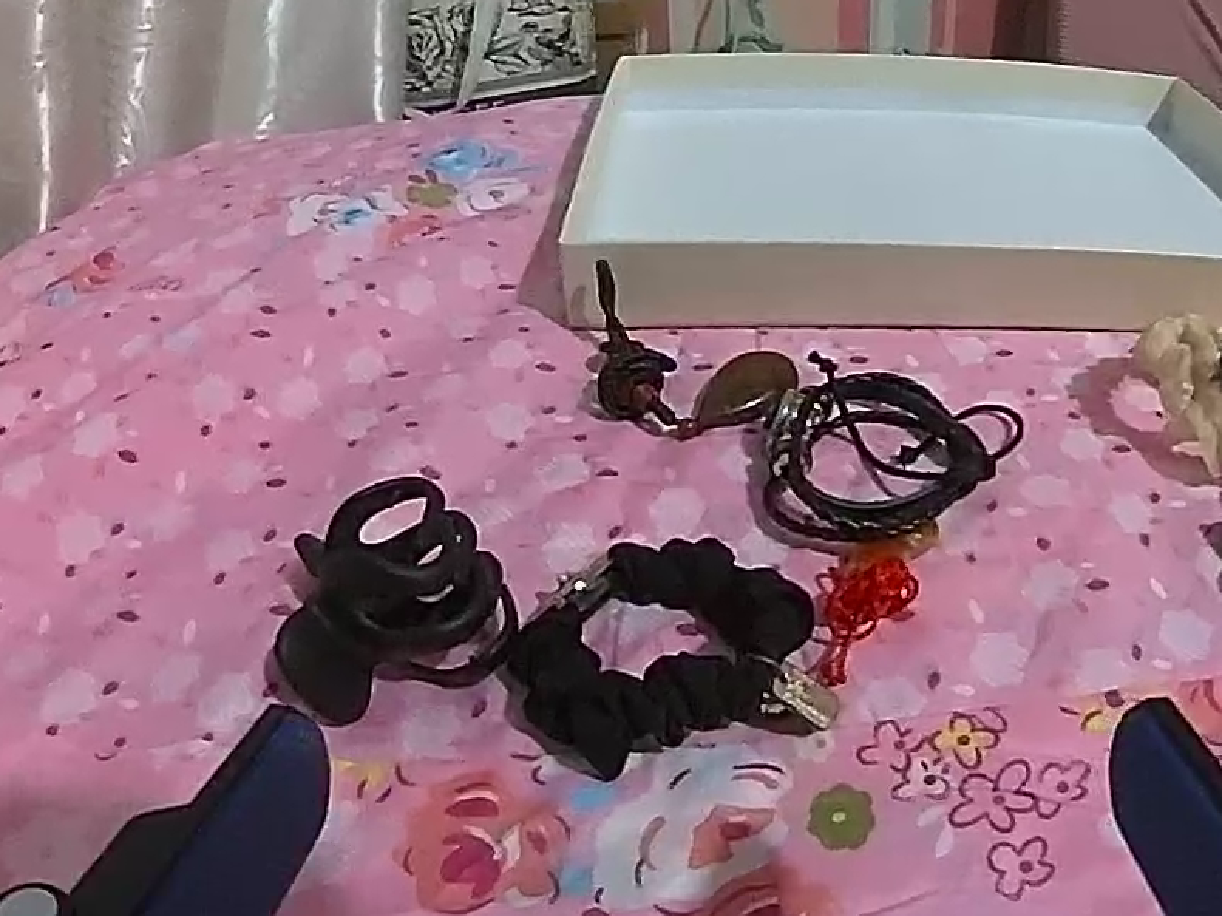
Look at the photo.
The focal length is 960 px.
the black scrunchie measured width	0.066 m
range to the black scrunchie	0.188 m
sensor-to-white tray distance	0.415 m
